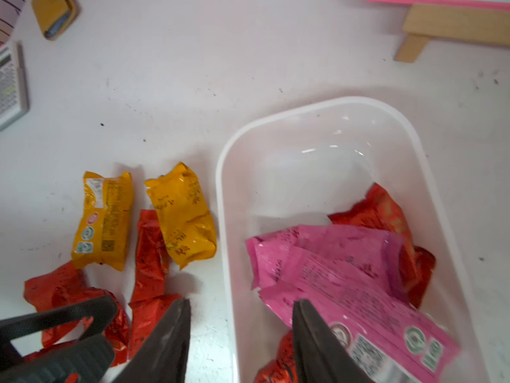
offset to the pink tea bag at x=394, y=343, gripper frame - right: 95 mm, down: 58 mm and forward: 22 mm
